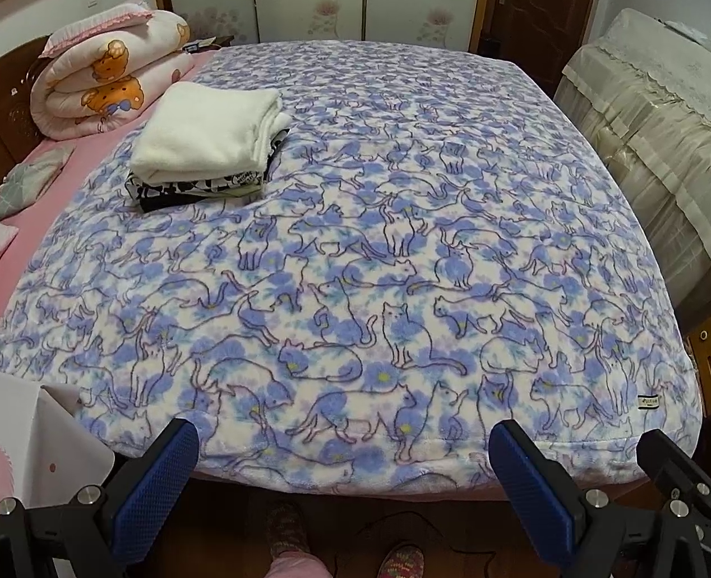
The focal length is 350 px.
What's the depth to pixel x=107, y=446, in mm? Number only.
370
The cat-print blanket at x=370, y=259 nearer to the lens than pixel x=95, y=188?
yes
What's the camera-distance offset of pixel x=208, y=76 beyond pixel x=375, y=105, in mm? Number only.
235
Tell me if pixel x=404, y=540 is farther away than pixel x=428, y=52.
no
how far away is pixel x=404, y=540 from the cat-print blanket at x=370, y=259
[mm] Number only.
756
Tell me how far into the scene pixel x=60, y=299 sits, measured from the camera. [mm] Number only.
486
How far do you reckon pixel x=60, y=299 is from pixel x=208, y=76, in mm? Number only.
1095
